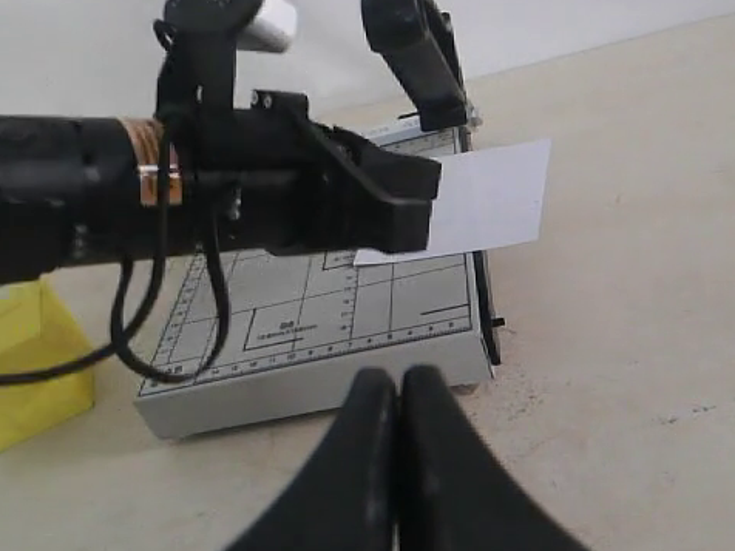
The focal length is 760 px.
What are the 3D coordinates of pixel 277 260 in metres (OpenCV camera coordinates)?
(-0.053, -0.009, 0.449)

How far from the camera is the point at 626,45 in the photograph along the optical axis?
1.980ft

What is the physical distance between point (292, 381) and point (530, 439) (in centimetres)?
11.5

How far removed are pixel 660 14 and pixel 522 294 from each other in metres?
0.316

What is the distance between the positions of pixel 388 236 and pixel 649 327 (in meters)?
0.155

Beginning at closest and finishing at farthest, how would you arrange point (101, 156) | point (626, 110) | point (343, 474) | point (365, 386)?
point (343, 474)
point (365, 386)
point (101, 156)
point (626, 110)

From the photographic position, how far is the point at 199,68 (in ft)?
0.876

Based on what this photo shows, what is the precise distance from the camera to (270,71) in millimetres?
643

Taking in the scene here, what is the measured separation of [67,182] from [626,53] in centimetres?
48.2

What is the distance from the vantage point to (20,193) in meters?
0.237

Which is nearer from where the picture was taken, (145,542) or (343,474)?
(343,474)

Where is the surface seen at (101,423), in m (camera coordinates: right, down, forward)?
(-0.149, 0.082, 0.445)

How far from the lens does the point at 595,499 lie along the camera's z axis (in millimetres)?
309

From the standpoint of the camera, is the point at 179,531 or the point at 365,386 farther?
the point at 179,531

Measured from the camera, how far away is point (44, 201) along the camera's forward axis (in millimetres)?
241

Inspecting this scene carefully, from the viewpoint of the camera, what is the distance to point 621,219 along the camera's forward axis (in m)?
0.436

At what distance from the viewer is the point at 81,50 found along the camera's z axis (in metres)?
0.640

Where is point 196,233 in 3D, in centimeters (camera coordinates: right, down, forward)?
(-6.2, -1.5, 27.9)

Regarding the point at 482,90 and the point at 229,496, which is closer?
the point at 229,496

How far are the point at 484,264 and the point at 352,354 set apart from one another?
0.088 m

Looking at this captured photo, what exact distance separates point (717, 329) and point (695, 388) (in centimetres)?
3.7

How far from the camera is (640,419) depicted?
330 millimetres

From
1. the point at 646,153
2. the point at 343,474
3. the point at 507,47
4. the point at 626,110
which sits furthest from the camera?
the point at 507,47
